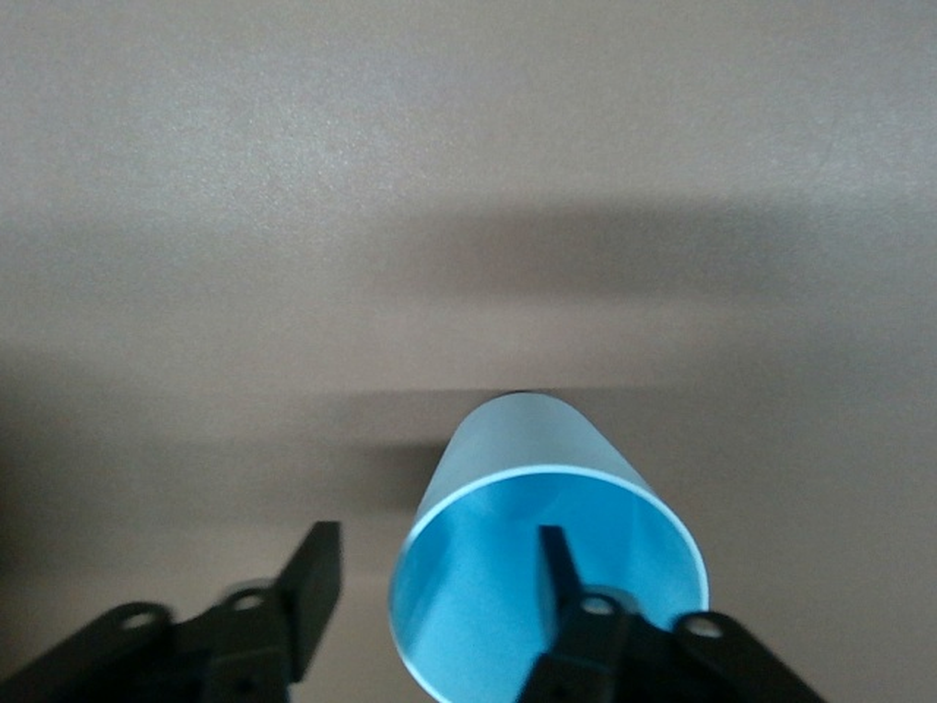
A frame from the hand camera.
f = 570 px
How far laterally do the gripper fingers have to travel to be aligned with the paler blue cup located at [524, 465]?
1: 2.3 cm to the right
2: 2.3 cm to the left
1: 2.3 cm to the right
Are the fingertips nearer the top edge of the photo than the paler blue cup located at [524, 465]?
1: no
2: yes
1: no
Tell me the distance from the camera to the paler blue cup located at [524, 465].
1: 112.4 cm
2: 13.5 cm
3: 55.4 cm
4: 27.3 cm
2: 13.5 cm
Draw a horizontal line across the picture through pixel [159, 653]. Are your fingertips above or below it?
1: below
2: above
2: above
